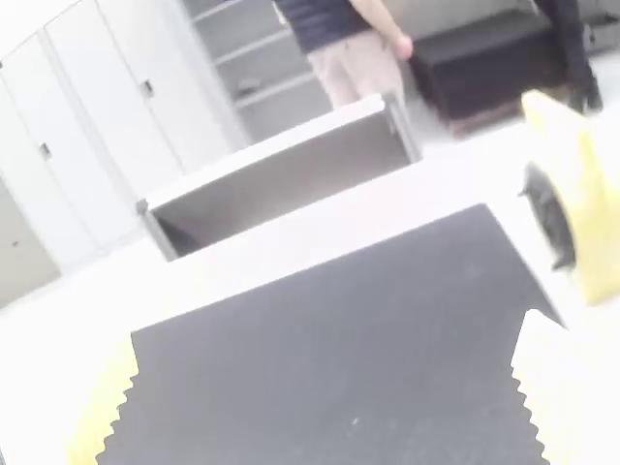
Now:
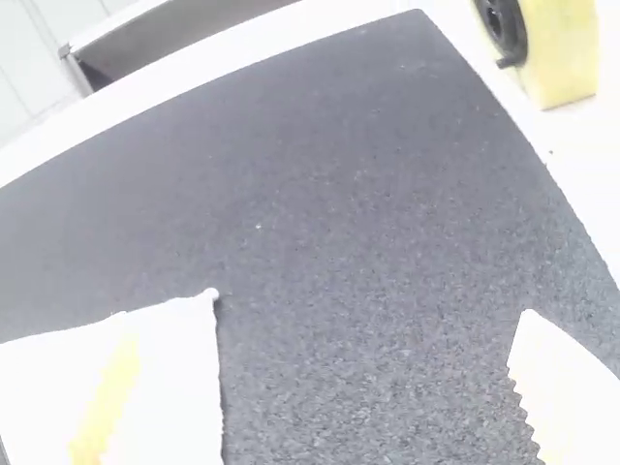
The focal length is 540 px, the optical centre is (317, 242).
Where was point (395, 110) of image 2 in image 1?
[460, 319]
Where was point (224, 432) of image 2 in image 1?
out of view
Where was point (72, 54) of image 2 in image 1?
[150, 211]
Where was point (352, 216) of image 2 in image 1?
[422, 419]
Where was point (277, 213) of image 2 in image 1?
[361, 413]
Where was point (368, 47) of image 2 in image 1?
[437, 248]
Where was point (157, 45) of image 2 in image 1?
[234, 209]
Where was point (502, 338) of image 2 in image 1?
out of view
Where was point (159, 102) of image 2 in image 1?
[246, 286]
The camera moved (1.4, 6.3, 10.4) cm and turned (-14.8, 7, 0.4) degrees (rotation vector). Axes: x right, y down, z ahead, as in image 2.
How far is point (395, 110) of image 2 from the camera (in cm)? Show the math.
Same point in image 1: (460, 319)
Lens distortion: too large to triangulate
Estimated depth ≈ 53.2 cm
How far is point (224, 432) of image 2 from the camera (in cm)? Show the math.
Same point in image 1: out of view, so can't triangulate
Estimated depth ≈ 33.4 cm
